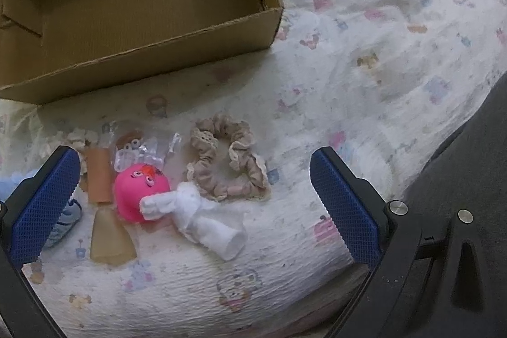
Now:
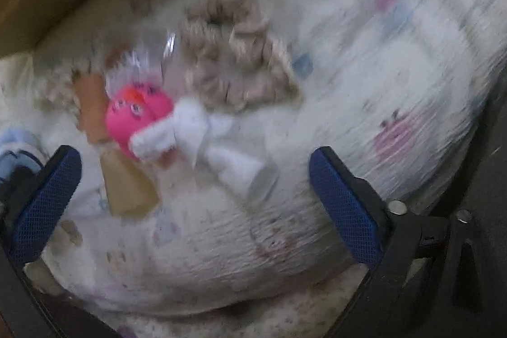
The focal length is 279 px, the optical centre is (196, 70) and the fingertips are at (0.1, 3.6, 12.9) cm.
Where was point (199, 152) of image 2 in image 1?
[192, 218]
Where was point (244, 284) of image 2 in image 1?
[200, 332]
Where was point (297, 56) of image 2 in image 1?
[270, 169]
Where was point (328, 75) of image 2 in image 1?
[289, 184]
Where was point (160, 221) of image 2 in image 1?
[136, 272]
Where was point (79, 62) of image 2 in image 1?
[90, 134]
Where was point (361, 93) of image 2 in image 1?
[309, 198]
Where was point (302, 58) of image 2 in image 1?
[273, 171]
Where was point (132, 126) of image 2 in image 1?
[145, 191]
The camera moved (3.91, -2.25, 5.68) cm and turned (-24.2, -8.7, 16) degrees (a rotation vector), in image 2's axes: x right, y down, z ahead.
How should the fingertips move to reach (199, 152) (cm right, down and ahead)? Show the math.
Match in image 1: (192, 218)
Lens distortion: too large to triangulate
Depth by eye ≈ 12.9 cm
Right of the camera = (x - centre x) * depth / focal length = (199 - 196) * 12.9 / 279 = 0.1 cm
Down from the camera = (y - centre y) * depth / focal length = (152 - 70) * 12.9 / 279 = 3.8 cm
Offset = (right, down, depth) - fingertips = (0.1, 3.8, 12.9) - (0.1, 3.6, 12.9) = (0.0, 0.2, 0.0) cm
Between the fingers? yes
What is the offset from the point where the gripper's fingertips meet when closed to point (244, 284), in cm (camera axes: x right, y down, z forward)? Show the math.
Match in image 1: (200, 332)
Lens distortion: too large to triangulate
Depth by eye ≈ 12.5 cm
Right of the camera ≈ 2.8 cm
Down from the camera ≈ 12.5 cm
Offset = (right, down, depth) - fingertips = (2.8, 12.5, 12.5) - (0.1, 3.6, 12.9) = (2.7, 8.9, -0.4) cm
Between the fingers? no
